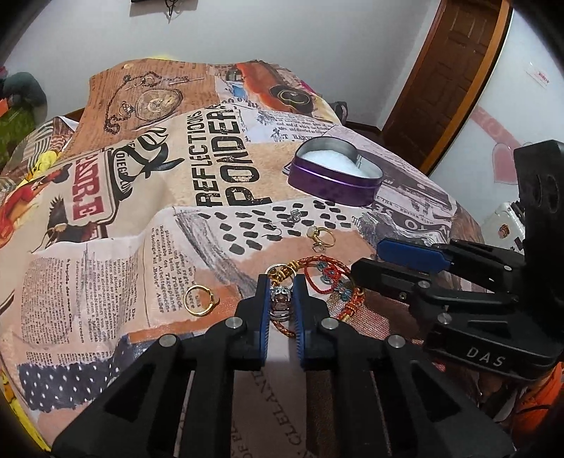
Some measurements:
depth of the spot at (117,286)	13 cm
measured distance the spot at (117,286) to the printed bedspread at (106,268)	2 cm
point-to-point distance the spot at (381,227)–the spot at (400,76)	225 cm
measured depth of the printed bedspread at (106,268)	13 cm
